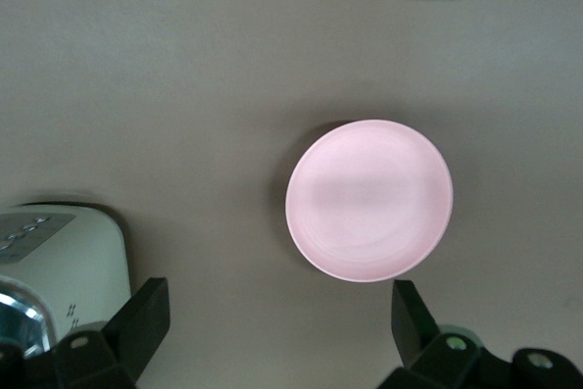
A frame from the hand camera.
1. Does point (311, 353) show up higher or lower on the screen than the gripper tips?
lower
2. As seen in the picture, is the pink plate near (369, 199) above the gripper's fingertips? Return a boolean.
true
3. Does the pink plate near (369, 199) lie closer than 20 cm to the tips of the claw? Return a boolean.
false
